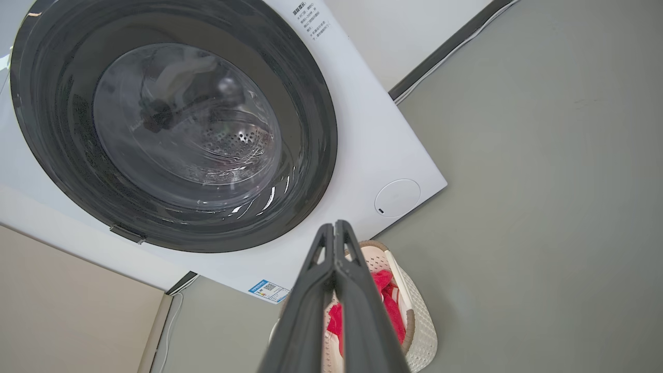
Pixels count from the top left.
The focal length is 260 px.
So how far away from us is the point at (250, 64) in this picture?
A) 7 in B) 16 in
B) 16 in
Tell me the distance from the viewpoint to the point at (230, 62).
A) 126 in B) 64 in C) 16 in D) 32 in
C) 16 in
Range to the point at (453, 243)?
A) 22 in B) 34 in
A) 22 in
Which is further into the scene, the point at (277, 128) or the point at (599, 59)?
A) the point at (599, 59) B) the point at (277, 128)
A) the point at (599, 59)
